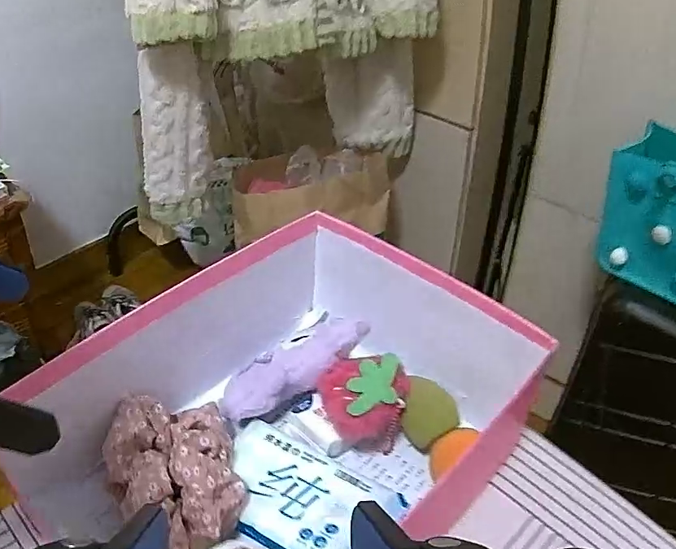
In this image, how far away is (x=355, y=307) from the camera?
470mm

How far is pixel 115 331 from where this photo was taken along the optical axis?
13.43 inches

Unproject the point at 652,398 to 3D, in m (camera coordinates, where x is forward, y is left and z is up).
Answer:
(0.827, -0.485, -0.166)

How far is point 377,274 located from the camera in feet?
1.43

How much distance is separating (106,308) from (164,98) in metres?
0.69

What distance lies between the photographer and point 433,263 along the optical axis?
4.722ft

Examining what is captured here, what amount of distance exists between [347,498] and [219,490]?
0.08 metres

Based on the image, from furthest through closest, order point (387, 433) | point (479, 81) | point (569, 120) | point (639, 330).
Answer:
point (479, 81) > point (569, 120) > point (639, 330) > point (387, 433)

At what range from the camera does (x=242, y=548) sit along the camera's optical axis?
267 millimetres

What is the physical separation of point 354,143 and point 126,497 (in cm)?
103.2

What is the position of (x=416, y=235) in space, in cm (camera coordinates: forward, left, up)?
(142.8, -18.4, 9.4)

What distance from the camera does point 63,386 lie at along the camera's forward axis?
323 millimetres

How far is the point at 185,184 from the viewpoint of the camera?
1.01 metres

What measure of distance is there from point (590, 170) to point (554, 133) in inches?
3.37

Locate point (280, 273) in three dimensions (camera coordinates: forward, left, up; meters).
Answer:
(0.449, 0.042, 0.001)

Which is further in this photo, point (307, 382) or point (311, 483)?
point (307, 382)

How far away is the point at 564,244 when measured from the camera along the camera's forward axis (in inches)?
42.12

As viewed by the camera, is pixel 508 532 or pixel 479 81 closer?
pixel 508 532

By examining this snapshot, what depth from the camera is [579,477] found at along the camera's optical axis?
40.2cm

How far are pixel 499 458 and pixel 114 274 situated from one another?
4.841 ft

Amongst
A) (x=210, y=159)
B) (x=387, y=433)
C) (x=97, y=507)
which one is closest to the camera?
(x=97, y=507)

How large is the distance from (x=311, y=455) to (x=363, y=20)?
851mm

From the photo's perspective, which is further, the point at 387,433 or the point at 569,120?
the point at 569,120
